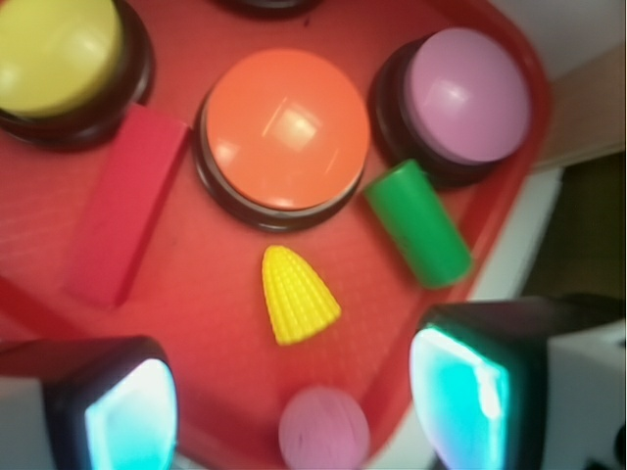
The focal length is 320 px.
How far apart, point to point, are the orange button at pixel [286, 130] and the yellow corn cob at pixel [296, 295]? 7.2 cm
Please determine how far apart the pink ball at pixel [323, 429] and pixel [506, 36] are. 24.3 cm
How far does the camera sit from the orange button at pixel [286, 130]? 13.7 cm
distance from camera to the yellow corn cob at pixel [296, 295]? 14.4 cm
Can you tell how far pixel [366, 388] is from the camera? 17.6 cm
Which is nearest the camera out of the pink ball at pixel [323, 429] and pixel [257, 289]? the pink ball at pixel [323, 429]
